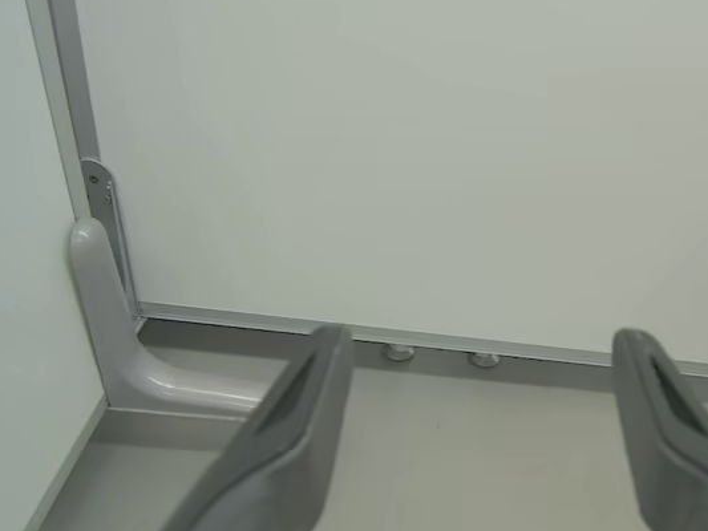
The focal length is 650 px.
> Tell me how far into the scene point (490, 109) sits, measured from the camera. Report lengths in inches.
around 22.2 inches
> Tell me how far into the scene point (35, 308) sits, measured from the camera. Report lengths in inches.
around 19.0 inches
> Tell me how far into the scene point (609, 304) sits, measured from the camera. Report lengths in inches.
around 26.1 inches
> Tell me how far into the scene point (3, 466) sits, measured from the camera. Report lengths in inches.
around 18.1 inches
> Tell me how far into the scene point (684, 146) sits, measured from the camera. Report lengths in inches.
around 22.1 inches
